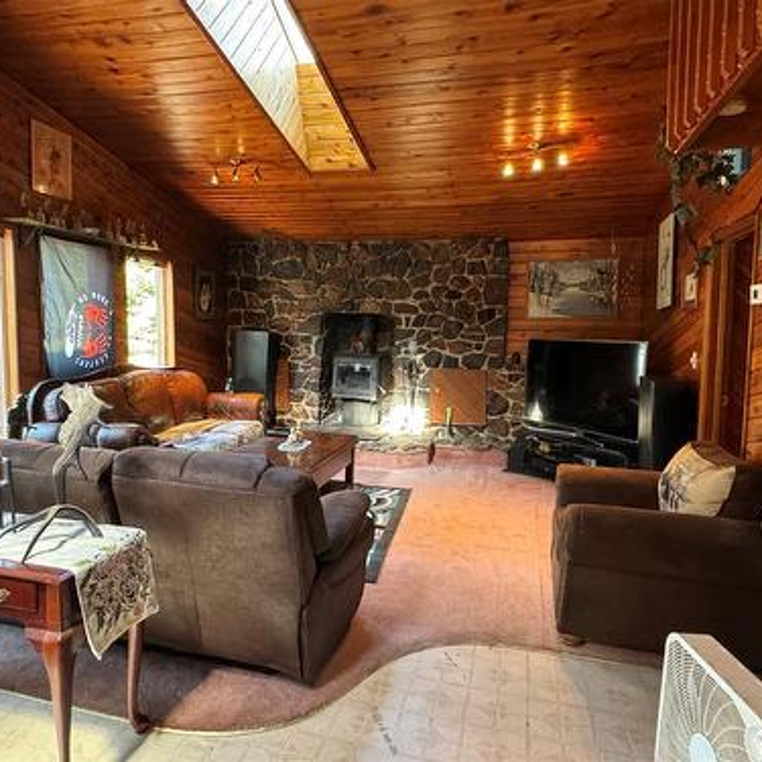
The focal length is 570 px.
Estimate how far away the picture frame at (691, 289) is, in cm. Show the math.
Endpoints: (691, 272), (689, 303)
Real span ≈ 21.9 cm
Span in the image = √((691 − 689)² + (303 − 272)²) = 31 px
Distance from the camera = focal length × real span ÷ span in the image = 570 × 21.9 ÷ 31 = 402.7 cm
